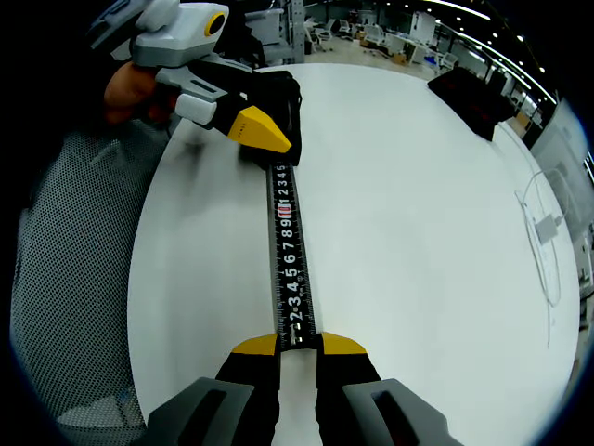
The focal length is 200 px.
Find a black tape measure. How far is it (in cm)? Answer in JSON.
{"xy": [295, 322], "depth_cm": 10.8}
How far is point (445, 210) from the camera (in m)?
0.157
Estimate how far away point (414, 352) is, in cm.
11.2
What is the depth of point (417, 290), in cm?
13.1
